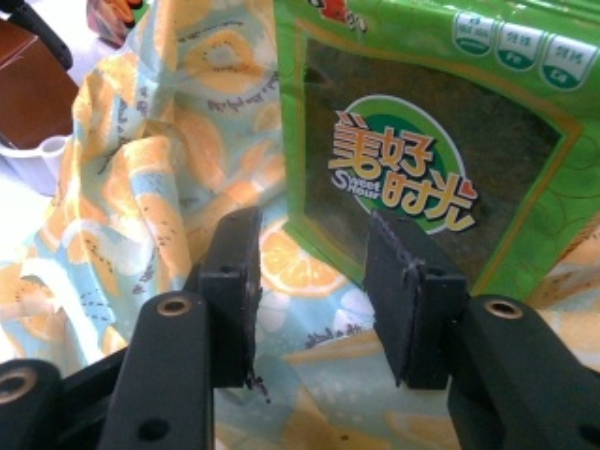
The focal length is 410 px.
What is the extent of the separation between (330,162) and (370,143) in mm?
23

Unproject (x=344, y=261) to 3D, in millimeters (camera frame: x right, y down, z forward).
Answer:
(20, 17, 192)

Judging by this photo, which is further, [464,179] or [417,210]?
[417,210]

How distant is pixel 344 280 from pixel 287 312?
32mm

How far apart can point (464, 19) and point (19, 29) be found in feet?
0.801

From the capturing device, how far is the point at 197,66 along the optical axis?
22.5 centimetres

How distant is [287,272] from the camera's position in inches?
7.96

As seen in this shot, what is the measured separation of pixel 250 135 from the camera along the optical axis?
0.818ft

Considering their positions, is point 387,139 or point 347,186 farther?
point 347,186

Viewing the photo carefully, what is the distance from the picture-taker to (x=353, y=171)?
0.494 ft

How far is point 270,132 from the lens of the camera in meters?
0.252

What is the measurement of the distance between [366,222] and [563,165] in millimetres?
76

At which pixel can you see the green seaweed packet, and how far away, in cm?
(439, 141), 11.6 cm

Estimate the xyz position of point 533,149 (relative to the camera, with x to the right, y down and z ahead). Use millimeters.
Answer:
(54, -18, 97)

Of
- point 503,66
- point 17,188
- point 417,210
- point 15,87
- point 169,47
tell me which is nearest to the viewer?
point 503,66

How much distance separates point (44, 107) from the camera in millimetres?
215

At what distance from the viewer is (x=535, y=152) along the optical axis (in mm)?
98

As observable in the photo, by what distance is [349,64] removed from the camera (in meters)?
0.122
